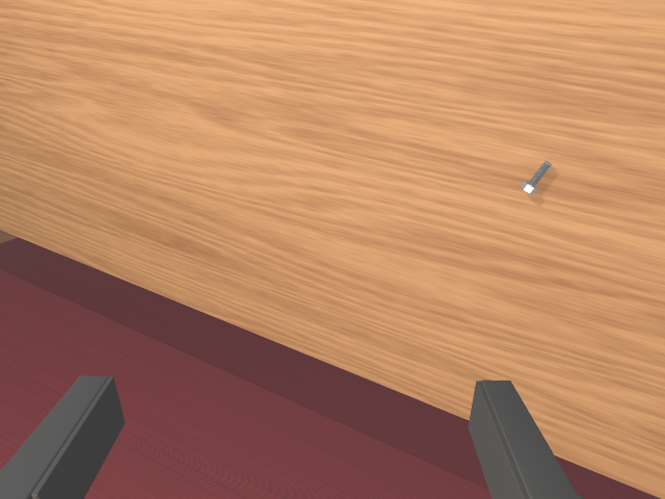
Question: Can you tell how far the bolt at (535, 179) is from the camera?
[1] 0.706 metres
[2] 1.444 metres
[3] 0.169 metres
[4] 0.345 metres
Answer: 4

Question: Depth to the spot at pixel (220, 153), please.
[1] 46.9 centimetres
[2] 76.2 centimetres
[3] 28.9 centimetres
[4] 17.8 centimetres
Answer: 1

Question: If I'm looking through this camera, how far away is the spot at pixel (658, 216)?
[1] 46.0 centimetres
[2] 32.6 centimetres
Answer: 2

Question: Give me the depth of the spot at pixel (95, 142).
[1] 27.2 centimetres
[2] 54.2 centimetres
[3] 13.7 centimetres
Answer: 2

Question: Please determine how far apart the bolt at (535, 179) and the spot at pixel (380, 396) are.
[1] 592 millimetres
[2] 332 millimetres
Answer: 1

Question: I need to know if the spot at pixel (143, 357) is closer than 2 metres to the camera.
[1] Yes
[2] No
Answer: 1

